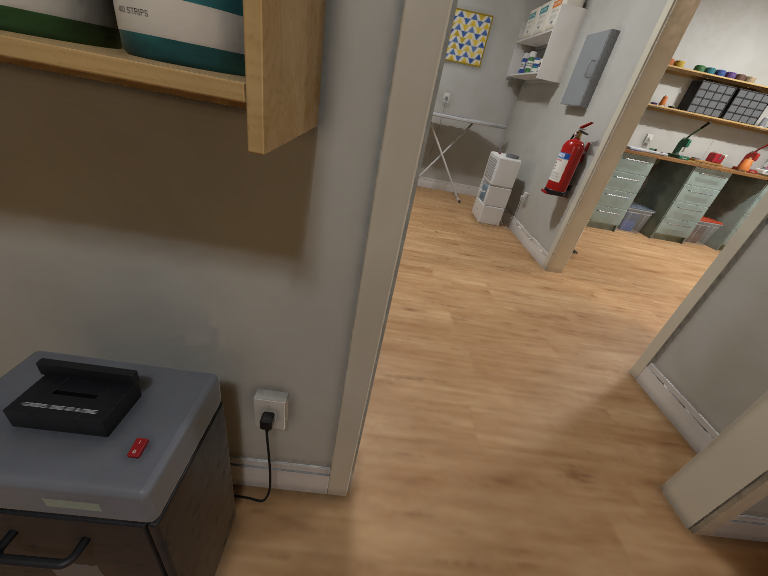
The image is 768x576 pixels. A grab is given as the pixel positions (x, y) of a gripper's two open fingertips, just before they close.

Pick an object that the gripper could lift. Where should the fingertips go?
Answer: [[124, 448], [152, 451]]

